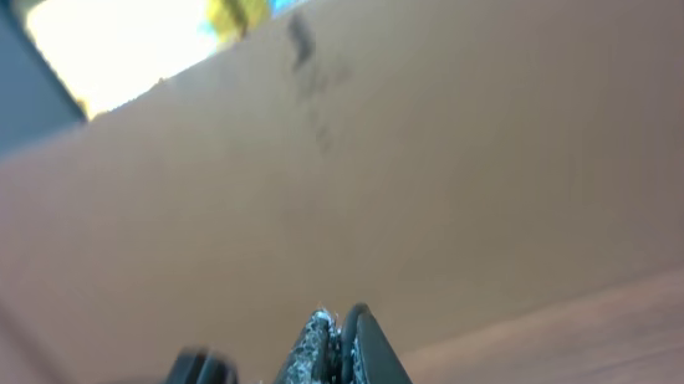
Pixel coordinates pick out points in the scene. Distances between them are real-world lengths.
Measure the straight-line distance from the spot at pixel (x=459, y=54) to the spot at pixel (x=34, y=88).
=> Approximately 1.938 m
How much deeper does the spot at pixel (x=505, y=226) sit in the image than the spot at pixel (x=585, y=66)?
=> Approximately 0.143 m
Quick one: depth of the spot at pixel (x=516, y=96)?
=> Approximately 0.675 m
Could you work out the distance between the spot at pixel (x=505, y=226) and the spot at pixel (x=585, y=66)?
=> Approximately 0.320 m
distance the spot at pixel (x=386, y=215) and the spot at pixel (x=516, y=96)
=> Approximately 0.321 m
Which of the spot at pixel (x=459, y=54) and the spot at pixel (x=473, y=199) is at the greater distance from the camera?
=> The spot at pixel (x=473, y=199)
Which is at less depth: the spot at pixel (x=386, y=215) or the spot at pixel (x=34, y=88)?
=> The spot at pixel (x=386, y=215)
